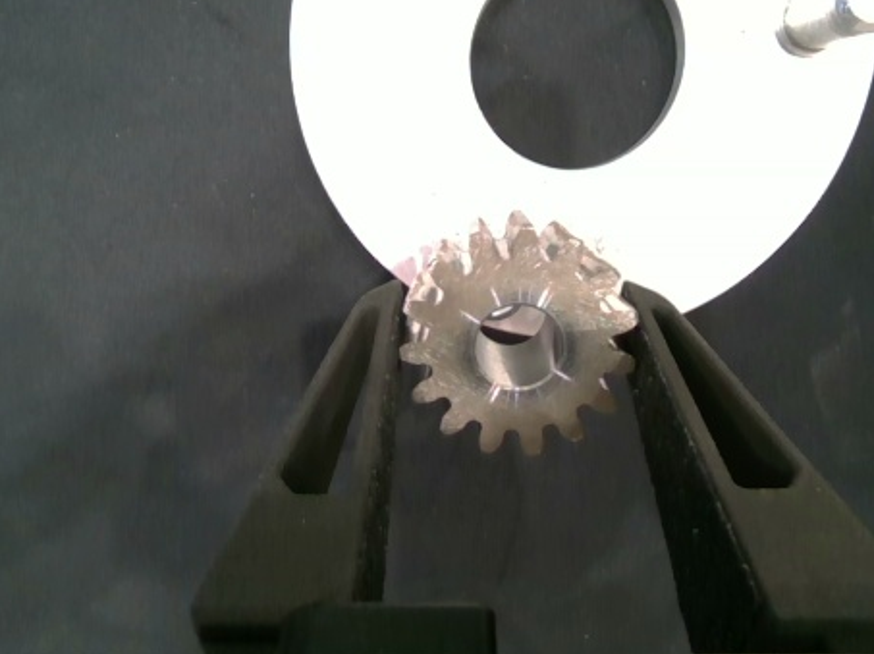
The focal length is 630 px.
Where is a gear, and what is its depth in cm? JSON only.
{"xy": [516, 350], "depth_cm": 11.3}
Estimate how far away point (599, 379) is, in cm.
10.8
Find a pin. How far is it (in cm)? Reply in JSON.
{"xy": [830, 14], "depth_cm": 12.2}
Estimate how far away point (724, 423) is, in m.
0.091
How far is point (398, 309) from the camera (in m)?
0.111
